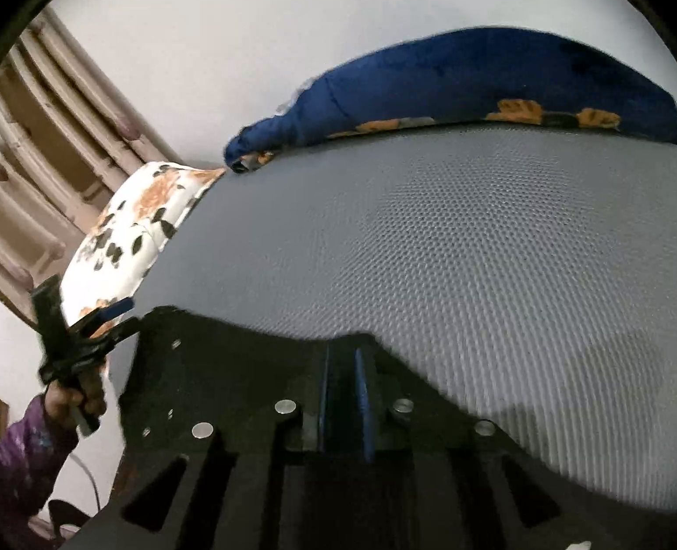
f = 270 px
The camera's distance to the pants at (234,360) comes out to 19.8 centimetres.
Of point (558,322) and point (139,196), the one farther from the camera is point (139,196).
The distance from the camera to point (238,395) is 17.1 centimetres.
